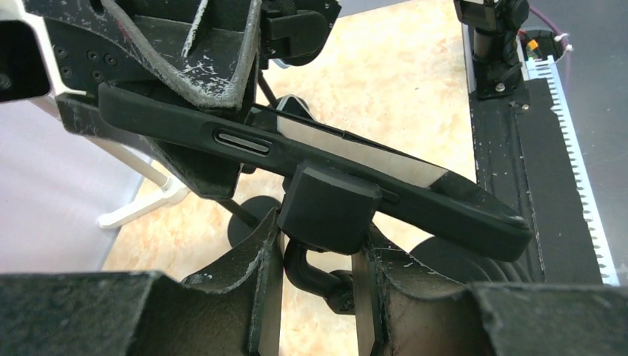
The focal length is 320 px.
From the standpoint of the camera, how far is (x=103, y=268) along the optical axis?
649 mm

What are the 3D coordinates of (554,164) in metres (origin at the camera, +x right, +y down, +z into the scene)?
(0.318, -0.019, 0.428)

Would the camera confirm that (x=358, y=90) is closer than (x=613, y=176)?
No

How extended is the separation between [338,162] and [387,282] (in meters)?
0.048

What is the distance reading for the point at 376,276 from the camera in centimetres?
8.7

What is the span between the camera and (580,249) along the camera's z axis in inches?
14.54

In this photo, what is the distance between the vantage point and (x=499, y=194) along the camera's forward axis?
1.440 feet

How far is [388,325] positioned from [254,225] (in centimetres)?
48.8

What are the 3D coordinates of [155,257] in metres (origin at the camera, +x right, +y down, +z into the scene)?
(-0.316, 0.153, 0.611)

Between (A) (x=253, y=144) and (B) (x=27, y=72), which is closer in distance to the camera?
(A) (x=253, y=144)

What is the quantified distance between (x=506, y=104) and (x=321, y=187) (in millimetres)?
511

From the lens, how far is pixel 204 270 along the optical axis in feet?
0.268

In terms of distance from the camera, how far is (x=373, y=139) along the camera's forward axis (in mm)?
566

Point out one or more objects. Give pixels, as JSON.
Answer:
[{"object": "black-cased smartphone", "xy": [333, 144]}]

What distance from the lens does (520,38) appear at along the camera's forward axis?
0.556 metres

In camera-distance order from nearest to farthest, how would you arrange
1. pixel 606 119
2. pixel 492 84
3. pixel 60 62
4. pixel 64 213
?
pixel 60 62 → pixel 606 119 → pixel 492 84 → pixel 64 213

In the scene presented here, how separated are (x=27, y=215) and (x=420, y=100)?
744mm

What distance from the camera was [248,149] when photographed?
10.6cm
